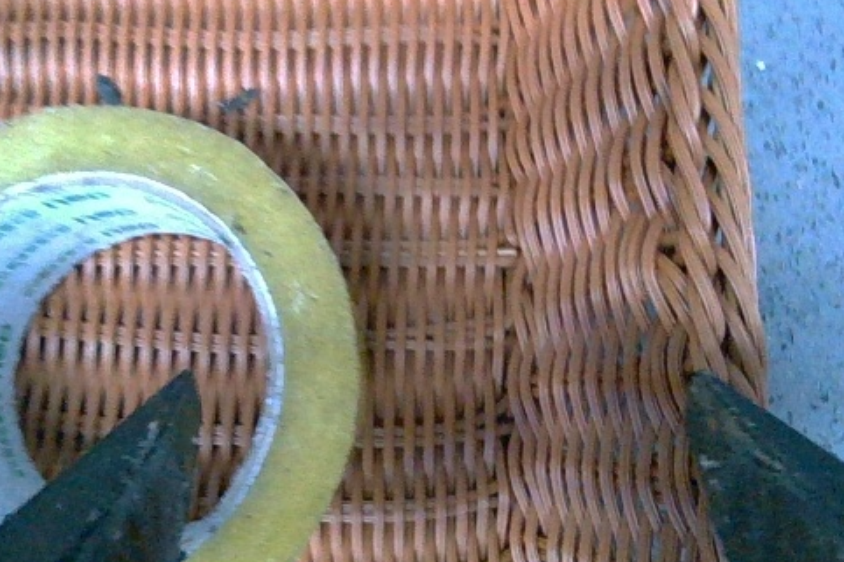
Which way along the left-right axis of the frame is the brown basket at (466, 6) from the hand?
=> Right
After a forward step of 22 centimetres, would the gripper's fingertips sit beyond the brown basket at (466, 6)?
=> Yes
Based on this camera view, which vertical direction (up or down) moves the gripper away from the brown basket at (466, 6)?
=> Down
